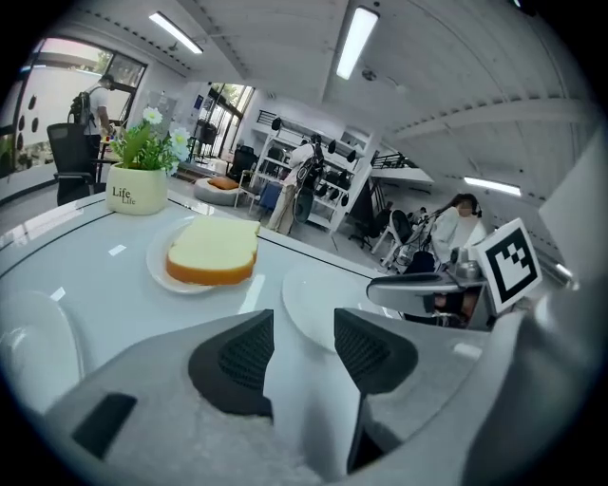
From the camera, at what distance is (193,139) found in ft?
10.867

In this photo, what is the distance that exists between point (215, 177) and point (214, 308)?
2949mm

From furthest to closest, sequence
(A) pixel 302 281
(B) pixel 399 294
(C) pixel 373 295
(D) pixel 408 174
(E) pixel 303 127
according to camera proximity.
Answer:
(D) pixel 408 174, (E) pixel 303 127, (A) pixel 302 281, (C) pixel 373 295, (B) pixel 399 294

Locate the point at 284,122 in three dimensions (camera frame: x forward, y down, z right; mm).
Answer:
(2434, -2326, -368)

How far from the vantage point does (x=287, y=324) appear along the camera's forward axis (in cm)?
14.0

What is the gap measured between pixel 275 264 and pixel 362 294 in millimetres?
157

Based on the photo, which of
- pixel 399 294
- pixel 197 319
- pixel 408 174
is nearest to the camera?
pixel 197 319

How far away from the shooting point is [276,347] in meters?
0.113

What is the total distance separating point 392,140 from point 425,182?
2.420 meters

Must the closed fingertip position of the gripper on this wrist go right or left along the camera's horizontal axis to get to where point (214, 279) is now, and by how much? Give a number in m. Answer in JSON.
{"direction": "left", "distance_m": 0.093}

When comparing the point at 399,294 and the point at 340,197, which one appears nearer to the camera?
the point at 399,294

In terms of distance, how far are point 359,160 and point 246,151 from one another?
2590mm

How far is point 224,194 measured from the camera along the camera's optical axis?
2.149m

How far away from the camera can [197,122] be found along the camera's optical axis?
312.6cm

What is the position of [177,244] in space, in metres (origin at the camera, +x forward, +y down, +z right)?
(0.129, 0.008, -0.139)

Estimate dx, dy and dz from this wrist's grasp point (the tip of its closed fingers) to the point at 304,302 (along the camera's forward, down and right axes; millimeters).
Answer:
(62, 29, -6)

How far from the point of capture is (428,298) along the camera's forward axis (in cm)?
10.0

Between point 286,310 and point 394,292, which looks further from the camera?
point 286,310

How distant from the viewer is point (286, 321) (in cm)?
14.3

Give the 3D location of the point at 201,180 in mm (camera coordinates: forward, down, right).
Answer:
(2173, -1024, -1819)

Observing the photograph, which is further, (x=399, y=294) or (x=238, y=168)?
(x=238, y=168)

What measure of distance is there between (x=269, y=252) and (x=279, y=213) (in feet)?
5.960

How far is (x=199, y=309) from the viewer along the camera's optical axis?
0.365 ft

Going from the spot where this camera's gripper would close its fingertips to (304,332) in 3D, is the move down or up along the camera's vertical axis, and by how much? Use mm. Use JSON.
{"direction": "down", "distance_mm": 44}

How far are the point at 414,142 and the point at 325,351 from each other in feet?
13.496

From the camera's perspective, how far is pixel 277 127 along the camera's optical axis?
2274 millimetres

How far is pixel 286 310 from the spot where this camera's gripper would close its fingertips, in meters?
0.061
